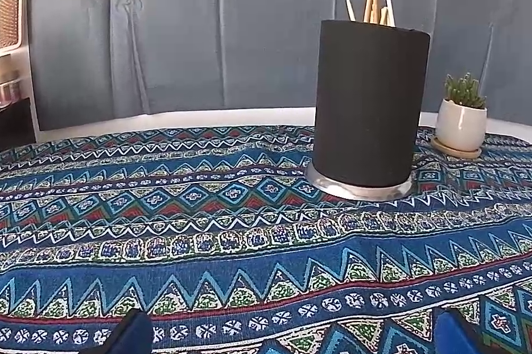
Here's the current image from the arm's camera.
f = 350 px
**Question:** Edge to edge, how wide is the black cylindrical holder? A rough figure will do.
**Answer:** 10 centimeters.

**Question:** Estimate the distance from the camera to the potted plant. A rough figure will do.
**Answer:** 45 centimeters.

